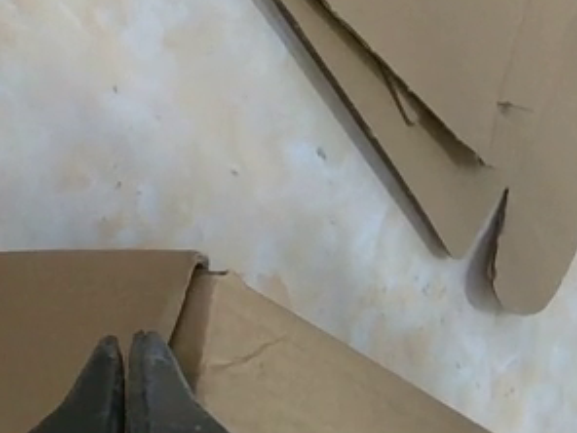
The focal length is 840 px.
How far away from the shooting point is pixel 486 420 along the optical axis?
1.310 ft

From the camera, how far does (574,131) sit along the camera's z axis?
451 mm

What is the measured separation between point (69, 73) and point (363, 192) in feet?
0.45

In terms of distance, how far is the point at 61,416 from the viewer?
0.10 m

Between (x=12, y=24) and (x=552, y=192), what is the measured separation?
0.29 metres

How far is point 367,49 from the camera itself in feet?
1.05

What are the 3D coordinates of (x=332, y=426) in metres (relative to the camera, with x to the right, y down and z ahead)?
(0.009, 0.047, 0.191)

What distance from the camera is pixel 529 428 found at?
427 millimetres

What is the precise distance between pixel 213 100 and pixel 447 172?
0.13m

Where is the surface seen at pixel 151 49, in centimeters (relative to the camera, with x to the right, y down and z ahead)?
(-4.3, -5.2, 26.1)

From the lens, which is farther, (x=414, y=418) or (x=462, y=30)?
(x=462, y=30)

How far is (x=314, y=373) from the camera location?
18.8 cm

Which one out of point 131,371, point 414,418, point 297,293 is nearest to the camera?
point 131,371

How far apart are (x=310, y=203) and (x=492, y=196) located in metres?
0.12

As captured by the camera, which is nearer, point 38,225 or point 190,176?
point 38,225

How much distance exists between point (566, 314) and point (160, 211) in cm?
26.4

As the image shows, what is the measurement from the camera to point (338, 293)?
325mm

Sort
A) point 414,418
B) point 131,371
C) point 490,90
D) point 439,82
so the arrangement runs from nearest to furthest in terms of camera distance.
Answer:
1. point 131,371
2. point 414,418
3. point 439,82
4. point 490,90

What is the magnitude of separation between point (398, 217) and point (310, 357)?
0.17m

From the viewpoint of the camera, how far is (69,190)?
238mm

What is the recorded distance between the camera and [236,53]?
288 millimetres

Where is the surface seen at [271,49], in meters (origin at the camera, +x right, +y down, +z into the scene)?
(-0.007, -0.058, 0.301)

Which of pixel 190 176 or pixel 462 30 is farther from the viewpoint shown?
pixel 462 30
